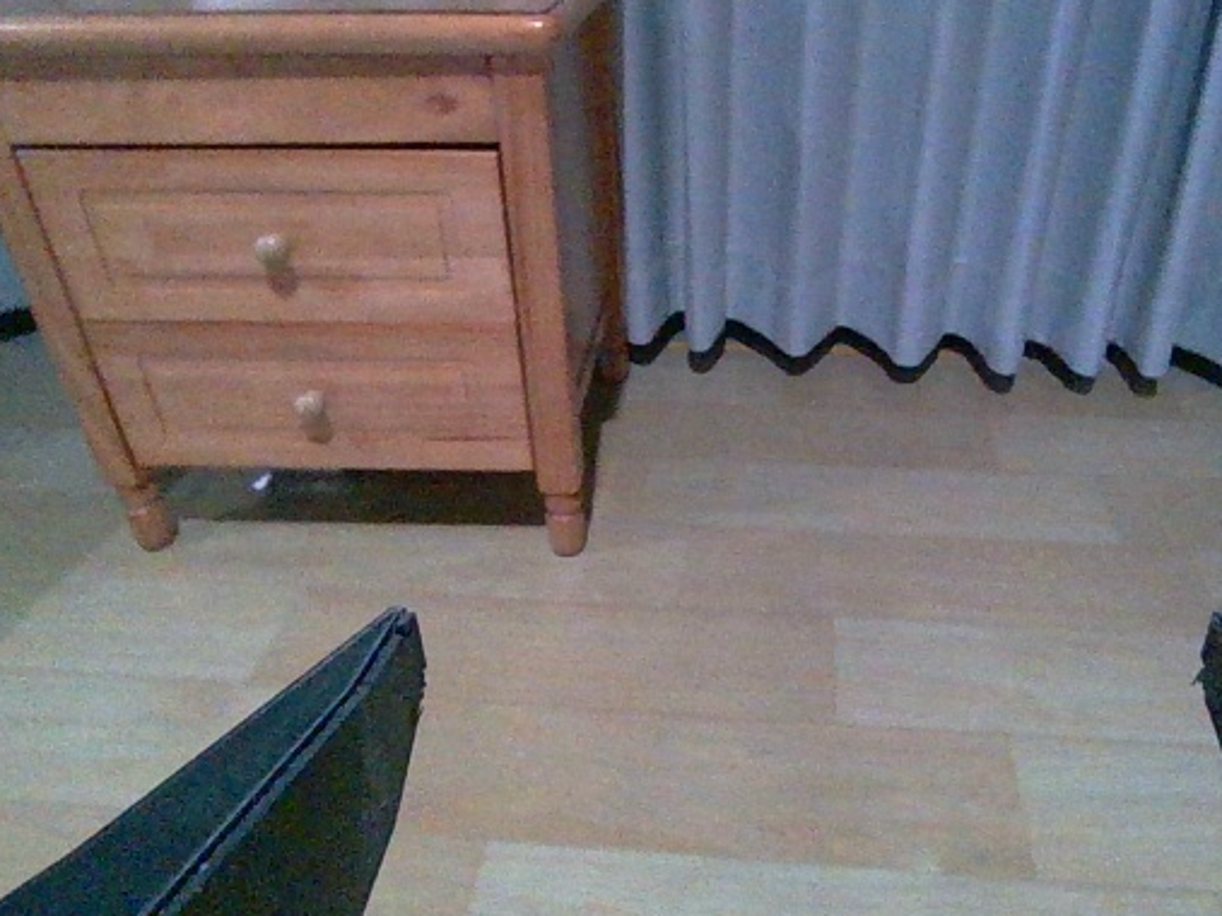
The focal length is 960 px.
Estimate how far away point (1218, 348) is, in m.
1.185
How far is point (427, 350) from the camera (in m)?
0.818
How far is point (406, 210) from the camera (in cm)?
76.4
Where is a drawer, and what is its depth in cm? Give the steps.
Location: (263, 237)
Opposite edges: (49, 236), (504, 236)
Size in pixels = 504 - 49 = 455 px
Actual size ≈ 37.3 cm
Depth = focal length · actual size / size in pixels = 960 · 37.3 / 455 = 78.7 cm
